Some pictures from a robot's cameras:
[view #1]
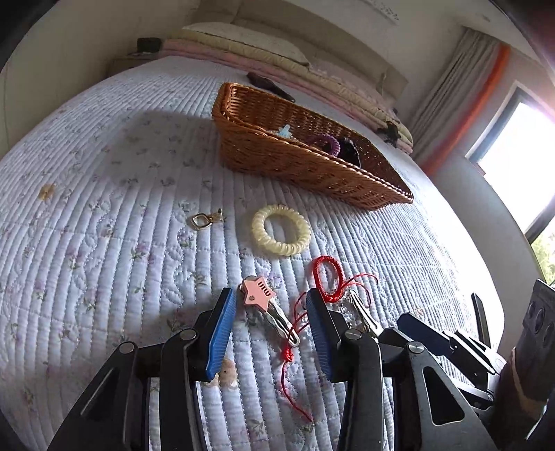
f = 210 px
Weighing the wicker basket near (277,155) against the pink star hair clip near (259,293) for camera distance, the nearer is the pink star hair clip.
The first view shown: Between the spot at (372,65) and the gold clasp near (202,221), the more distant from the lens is the spot at (372,65).
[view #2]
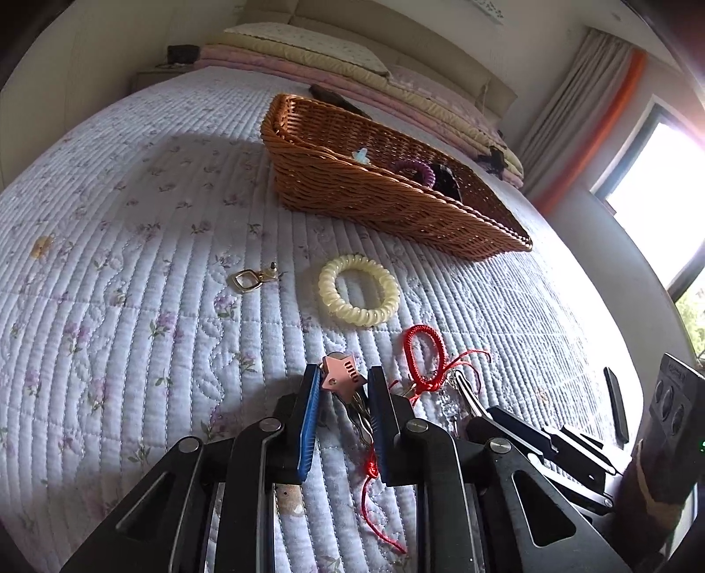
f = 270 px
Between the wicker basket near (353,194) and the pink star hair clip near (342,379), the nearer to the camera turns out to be the pink star hair clip.
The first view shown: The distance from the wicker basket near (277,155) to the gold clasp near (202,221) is 9.3 centimetres.
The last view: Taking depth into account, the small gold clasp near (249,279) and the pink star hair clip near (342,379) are 7.8 centimetres apart.
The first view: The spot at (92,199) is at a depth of 12.6 centimetres.
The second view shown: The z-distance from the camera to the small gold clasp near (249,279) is 14.9 centimetres.
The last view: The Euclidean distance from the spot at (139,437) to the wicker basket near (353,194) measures 19.2 centimetres.
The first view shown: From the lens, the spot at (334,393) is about 11.7 centimetres away.
